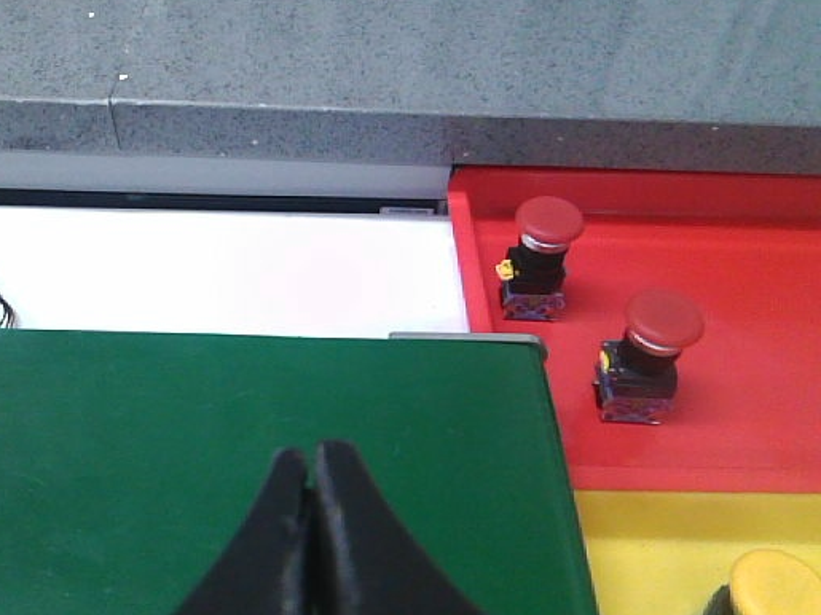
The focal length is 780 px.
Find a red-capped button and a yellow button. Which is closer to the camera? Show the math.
Red-capped button: pixel (663, 319), depth ≈ 39.5 cm
Yellow button: pixel (773, 588), depth ≈ 29.9 cm
Compare the depths: 29.9 < 39.5
Answer: yellow button
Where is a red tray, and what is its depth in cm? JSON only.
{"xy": [727, 239], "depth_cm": 54.3}
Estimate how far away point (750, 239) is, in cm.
54.2
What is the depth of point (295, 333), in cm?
48.7
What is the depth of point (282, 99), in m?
0.498
